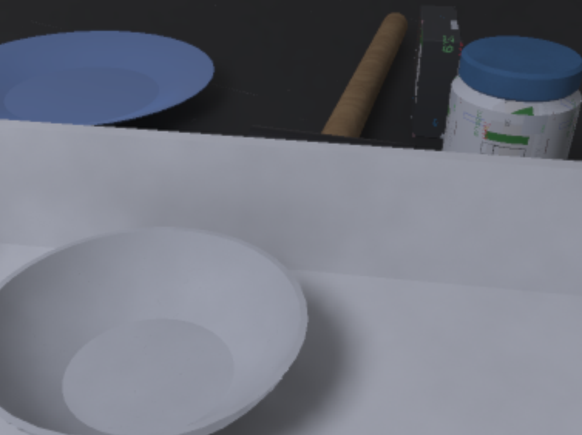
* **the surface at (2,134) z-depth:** 0.37m.
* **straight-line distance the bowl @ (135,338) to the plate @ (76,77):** 0.36m.
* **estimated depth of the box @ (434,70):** 0.51m.
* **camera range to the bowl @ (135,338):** 0.33m.
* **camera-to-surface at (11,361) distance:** 0.30m.
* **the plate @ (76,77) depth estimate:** 0.63m.
